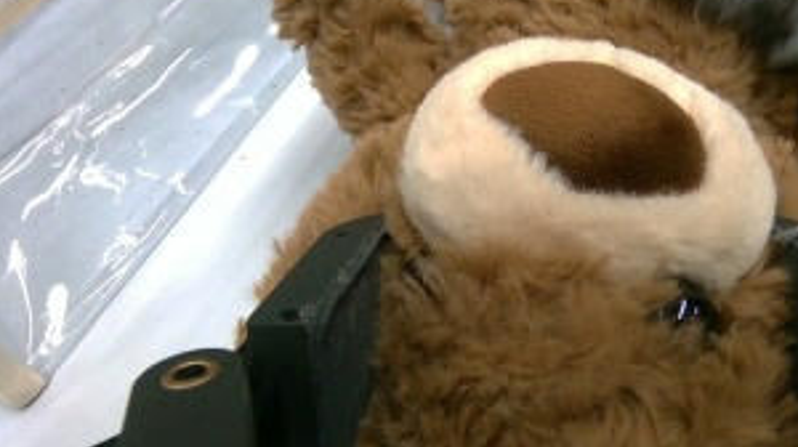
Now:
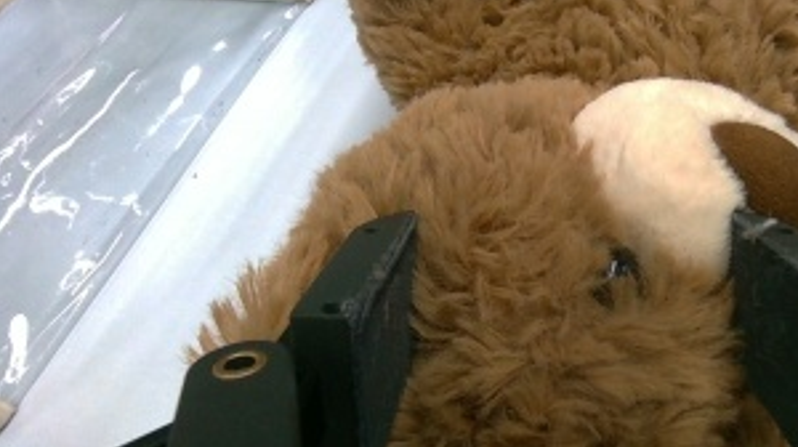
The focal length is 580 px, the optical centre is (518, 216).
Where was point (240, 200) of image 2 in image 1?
[286, 186]
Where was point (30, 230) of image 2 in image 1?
[77, 200]
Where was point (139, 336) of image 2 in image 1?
[174, 317]
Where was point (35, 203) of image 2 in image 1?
[85, 175]
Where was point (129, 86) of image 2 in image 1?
[184, 63]
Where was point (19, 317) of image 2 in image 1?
[59, 288]
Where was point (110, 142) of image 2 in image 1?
[161, 118]
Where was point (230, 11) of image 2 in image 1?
out of view
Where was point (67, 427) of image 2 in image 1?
[96, 405]
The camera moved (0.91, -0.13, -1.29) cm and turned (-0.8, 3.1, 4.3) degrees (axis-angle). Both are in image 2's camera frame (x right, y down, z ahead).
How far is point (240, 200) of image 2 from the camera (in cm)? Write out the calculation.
In image 1: (286, 186)
Lens distortion: small
With the camera's turn undone = (286, 186) rotated by (0.8, -3.1, -4.3) degrees = (247, 196)
Shift in x = 247 - 240 = 7 px, too small to triangulate
Depth ≈ 24.8 cm
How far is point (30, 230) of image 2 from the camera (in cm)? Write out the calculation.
In image 1: (77, 200)
Lens distortion: small
With the camera's turn undone = (77, 200) rotated by (0.8, -3.1, -4.3) degrees = (25, 227)
Shift in x = 25 - 30 = -5 px, too small to triangulate
Depth ≈ 24.9 cm
